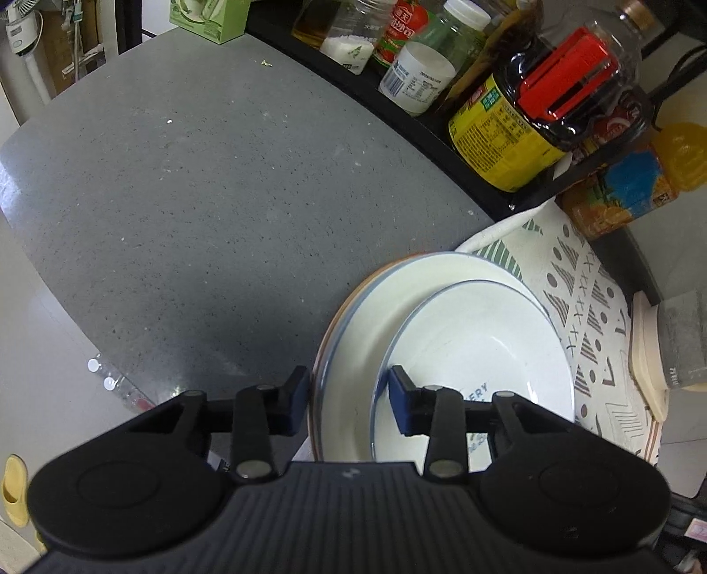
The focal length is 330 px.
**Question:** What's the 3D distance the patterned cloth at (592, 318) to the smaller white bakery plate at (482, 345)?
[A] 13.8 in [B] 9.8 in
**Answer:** [B] 9.8 in

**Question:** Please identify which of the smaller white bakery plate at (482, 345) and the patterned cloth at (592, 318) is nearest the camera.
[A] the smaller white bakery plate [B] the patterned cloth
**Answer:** [A] the smaller white bakery plate

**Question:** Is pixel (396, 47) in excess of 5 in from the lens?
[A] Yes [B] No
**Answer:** [A] Yes

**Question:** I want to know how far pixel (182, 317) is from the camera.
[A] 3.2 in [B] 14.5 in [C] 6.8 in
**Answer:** [C] 6.8 in

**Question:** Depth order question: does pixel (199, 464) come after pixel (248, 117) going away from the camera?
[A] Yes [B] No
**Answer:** [B] No

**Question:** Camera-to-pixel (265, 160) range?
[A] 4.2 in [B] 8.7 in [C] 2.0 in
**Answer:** [B] 8.7 in

